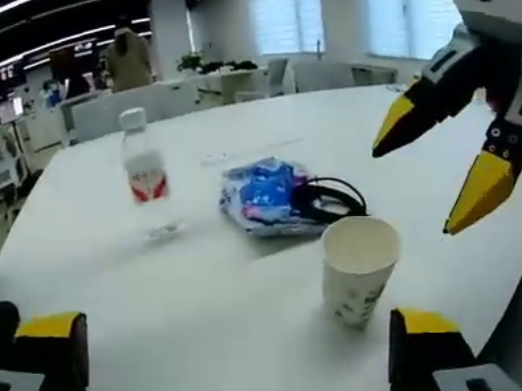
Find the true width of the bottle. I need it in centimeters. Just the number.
4.8
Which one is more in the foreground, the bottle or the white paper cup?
white paper cup
